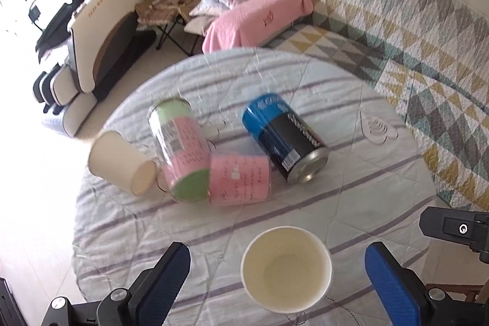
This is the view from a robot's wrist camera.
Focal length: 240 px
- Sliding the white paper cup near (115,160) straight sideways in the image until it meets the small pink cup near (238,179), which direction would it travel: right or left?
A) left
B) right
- B
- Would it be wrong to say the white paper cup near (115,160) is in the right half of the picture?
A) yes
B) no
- A
